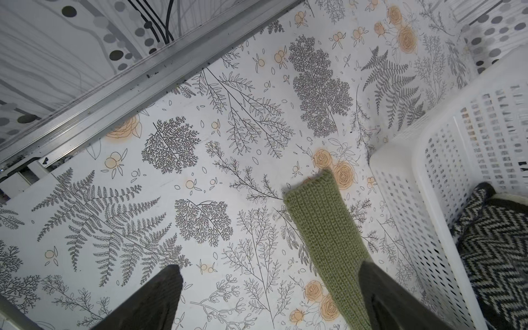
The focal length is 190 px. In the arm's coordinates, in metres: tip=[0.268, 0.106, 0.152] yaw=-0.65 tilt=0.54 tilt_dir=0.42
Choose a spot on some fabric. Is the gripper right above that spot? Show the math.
Fabric: pixel (314, 203)
Going straight down, the gripper lands at: (235, 208)
Gap right in the picture ≈ 0.107 m
Gap up in the picture ≈ 0.001 m
Picture right, in the arm's axes = (cos(yaw), sin(yaw)) = (cos(-0.65), sin(-0.65)) = (0.796, -0.605)
Picture up, in the arm's axes = (-sin(yaw), cos(yaw)) = (0.605, 0.796)
Move = gap right * picture right + gap up * picture up = 0.107 * (0.796, -0.605) + 0.001 * (0.605, 0.796) = (0.086, -0.064) m
Goal = tip + move = (0.268, 0.106) + (0.086, -0.064) = (0.354, 0.042) m
Length of the move = sqrt(0.086^2 + (-0.064)^2) = 0.107 m
Lined up (within 0.02 m)? 0.107 >= 0.02, so no
